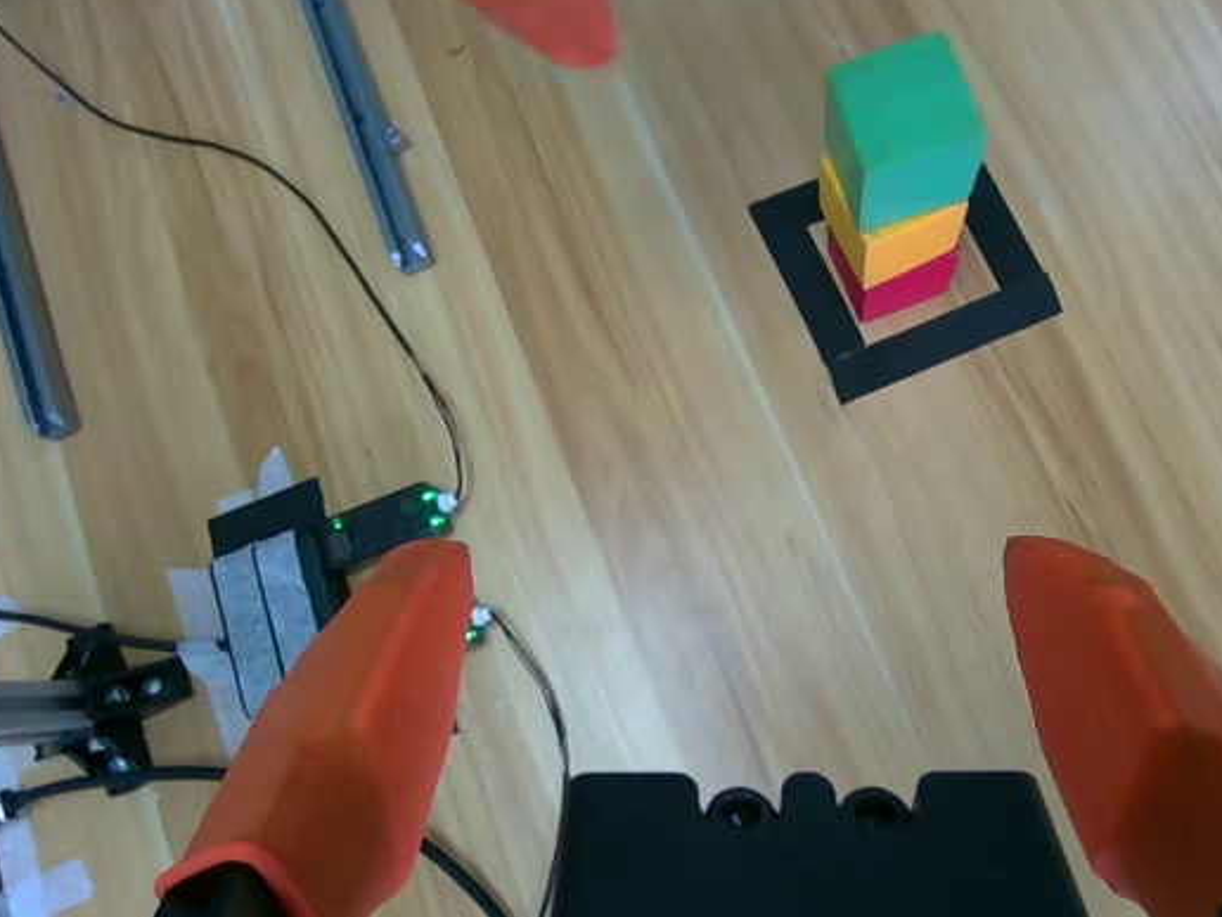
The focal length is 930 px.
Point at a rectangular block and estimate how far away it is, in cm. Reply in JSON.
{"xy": [905, 138], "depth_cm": 28.8}
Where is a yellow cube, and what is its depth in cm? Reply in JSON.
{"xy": [884, 252], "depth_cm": 34.0}
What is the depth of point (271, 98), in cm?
45.5
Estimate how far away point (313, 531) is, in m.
0.399
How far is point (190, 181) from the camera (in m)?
0.452
